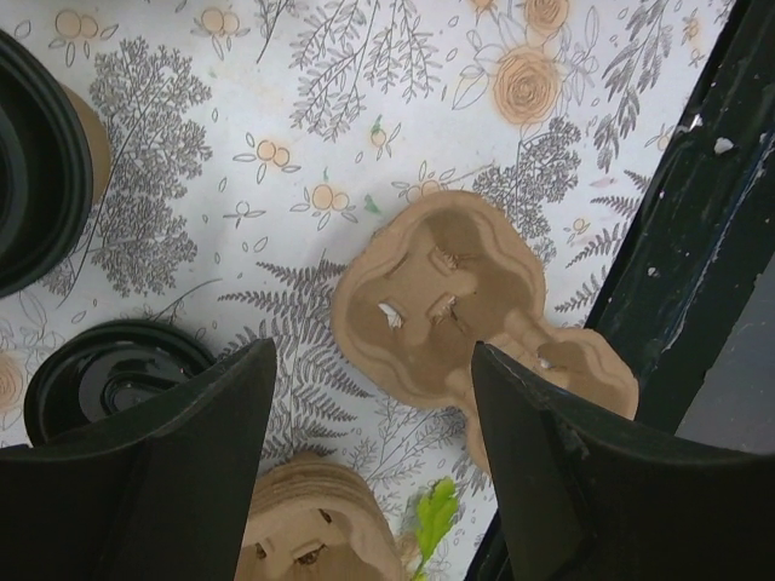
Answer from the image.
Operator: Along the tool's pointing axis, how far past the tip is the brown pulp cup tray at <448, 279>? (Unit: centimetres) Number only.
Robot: 10.7
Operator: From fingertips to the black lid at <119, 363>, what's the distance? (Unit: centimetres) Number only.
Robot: 14.9
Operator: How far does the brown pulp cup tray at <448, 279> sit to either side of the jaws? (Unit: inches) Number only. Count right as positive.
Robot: 1.7
